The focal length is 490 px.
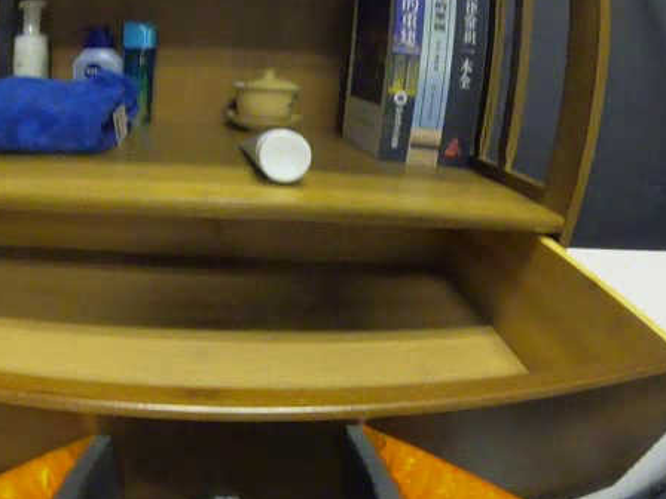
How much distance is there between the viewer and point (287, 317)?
39.3 centimetres

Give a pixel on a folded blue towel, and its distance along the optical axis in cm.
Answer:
[34, 116], 34.2 cm

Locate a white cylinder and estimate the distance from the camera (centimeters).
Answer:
(280, 155), 33.4 centimeters

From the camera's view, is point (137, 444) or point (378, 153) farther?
point (378, 153)

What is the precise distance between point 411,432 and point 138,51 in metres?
0.551

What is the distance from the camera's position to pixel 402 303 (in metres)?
0.441

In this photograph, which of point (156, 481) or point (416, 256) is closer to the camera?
point (156, 481)

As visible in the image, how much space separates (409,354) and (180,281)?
21.0 centimetres

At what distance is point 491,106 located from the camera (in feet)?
1.566

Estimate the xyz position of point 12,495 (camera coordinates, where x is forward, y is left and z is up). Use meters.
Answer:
(0.086, 0.075, -0.071)

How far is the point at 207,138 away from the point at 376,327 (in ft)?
0.924

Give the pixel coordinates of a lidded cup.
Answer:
(263,97)

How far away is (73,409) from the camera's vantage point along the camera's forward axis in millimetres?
120

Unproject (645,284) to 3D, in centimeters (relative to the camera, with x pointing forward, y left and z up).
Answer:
(63.9, -49.2, -5.8)

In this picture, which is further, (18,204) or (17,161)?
(17,161)

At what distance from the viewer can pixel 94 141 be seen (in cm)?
36.4

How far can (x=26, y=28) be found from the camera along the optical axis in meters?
0.455

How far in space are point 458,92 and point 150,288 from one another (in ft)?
1.228

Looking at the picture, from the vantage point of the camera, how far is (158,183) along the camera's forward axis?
0.315 meters

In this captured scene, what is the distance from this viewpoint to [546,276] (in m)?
0.358
